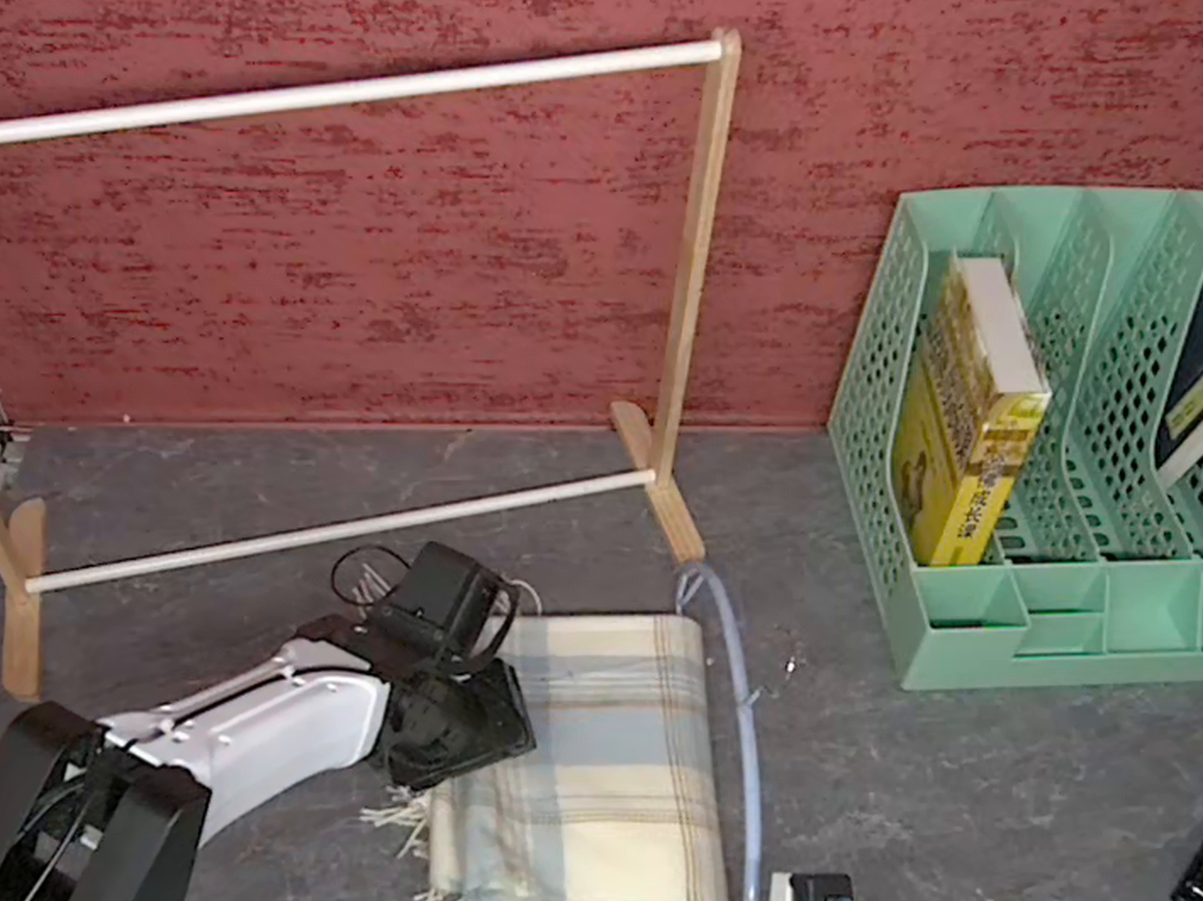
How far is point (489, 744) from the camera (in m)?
0.858
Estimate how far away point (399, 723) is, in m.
0.706
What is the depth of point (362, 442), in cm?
123.2
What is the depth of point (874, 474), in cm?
111.9
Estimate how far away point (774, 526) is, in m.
1.166
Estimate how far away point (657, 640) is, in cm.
102.2
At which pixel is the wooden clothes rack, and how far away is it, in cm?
(31, 586), 108.2 cm
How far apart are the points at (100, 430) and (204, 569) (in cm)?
22.7
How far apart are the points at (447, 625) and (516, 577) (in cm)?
34.2
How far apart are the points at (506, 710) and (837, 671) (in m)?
0.349
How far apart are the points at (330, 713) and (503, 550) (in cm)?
51.6
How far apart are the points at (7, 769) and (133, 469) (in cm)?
73.1
